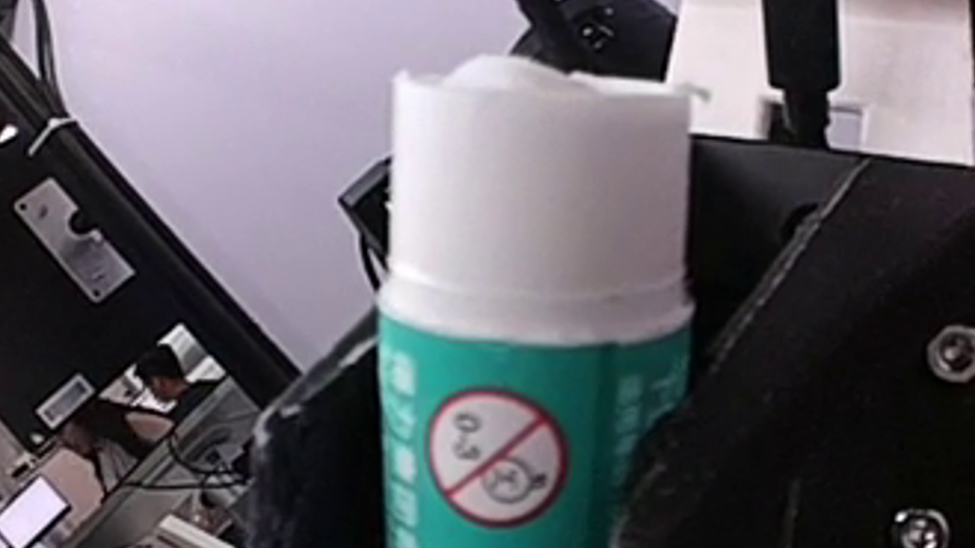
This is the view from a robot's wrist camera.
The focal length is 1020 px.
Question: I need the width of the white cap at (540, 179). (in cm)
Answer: 2.0 cm

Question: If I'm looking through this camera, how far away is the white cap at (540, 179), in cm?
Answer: 6.4 cm

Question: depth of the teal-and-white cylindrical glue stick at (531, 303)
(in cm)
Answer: 6.5 cm

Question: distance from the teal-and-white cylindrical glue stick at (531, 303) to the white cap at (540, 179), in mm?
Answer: 8 mm

